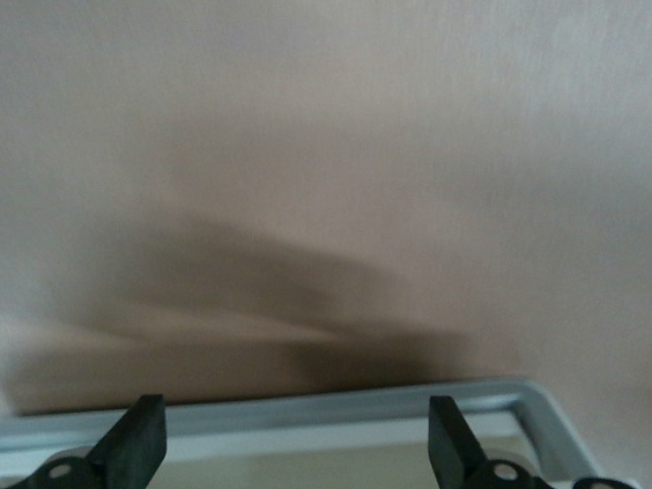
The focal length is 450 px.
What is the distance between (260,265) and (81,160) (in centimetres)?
7.7

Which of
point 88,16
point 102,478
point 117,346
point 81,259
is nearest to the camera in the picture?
point 102,478

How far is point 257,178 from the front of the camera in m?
0.17

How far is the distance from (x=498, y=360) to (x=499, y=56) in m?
0.14

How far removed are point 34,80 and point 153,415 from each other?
11.8cm

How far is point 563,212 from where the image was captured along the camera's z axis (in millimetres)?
176

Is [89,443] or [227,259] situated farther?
[89,443]

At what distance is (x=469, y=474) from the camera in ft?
0.36

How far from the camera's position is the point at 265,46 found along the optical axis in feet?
0.48

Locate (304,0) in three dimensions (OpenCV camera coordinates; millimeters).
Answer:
(-7, -76, 140)

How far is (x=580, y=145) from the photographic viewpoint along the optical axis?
16.3cm

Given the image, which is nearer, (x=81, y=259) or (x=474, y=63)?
(x=474, y=63)

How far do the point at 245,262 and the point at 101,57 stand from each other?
0.291 feet

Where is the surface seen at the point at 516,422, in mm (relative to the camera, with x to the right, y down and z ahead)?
(88, 82, 204)

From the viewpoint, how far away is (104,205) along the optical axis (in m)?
0.17

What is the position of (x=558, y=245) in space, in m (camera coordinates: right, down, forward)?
(0.096, 0.001, 0.183)

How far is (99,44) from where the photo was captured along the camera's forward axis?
14.5 centimetres

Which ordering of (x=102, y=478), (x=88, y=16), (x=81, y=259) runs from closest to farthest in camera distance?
(x=102, y=478) < (x=88, y=16) < (x=81, y=259)

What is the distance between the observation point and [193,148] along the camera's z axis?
16.2 cm

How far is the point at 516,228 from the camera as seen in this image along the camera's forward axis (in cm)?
17.9

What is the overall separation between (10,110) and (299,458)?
6.99 inches

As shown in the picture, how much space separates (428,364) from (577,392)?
8.1cm
